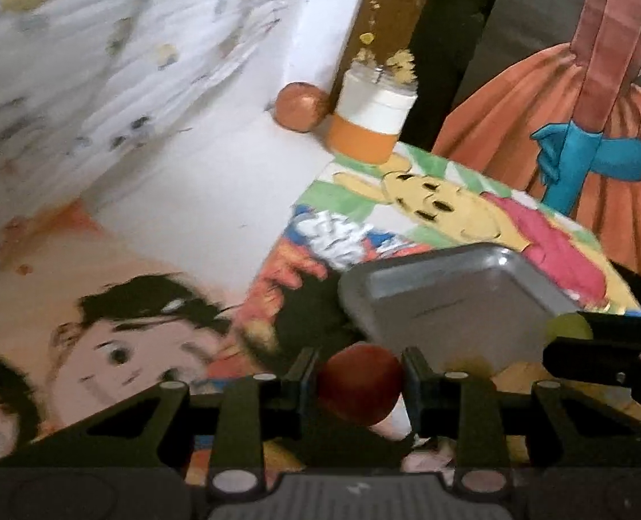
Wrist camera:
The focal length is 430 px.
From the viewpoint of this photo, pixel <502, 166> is 72.9 cm away.
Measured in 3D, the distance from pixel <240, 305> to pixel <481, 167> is 64.4 cm.
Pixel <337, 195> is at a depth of 39.2 cm.
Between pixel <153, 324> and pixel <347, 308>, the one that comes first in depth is pixel <153, 324>.
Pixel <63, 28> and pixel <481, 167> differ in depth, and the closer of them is pixel <63, 28>.
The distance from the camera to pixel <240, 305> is 23.8 cm.
